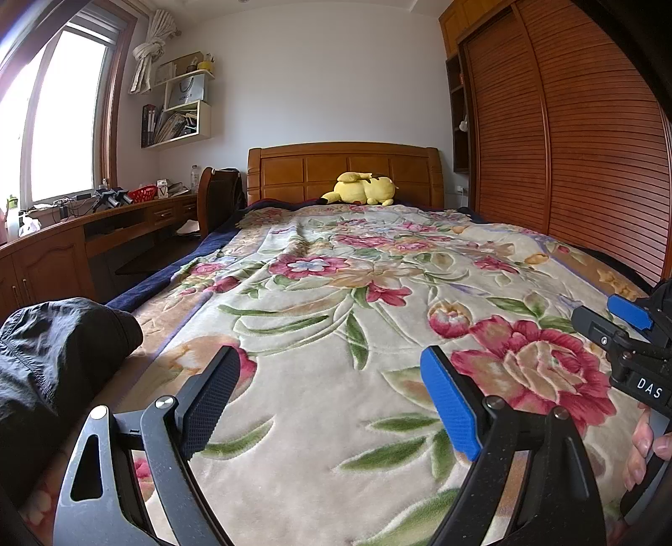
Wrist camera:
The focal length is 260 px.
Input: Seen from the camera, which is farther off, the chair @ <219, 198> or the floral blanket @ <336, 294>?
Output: chair
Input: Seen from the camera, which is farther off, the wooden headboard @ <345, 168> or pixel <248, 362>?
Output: wooden headboard @ <345, 168>
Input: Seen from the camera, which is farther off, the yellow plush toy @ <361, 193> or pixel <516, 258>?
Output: yellow plush toy @ <361, 193>
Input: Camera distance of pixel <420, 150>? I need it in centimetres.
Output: 167.0
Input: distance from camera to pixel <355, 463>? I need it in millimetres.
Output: 181
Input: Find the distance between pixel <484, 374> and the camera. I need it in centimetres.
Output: 26.7
